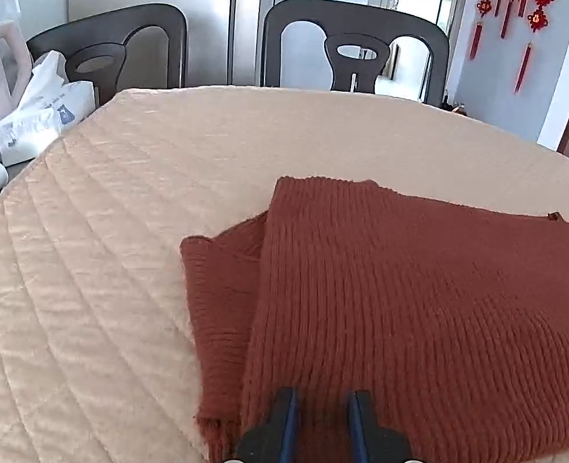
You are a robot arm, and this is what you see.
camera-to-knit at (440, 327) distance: 0.14 m
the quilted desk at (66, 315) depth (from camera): 0.16 m
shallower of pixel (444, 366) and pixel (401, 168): Pixel (444, 366)
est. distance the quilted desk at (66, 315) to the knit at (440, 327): 0.19 m
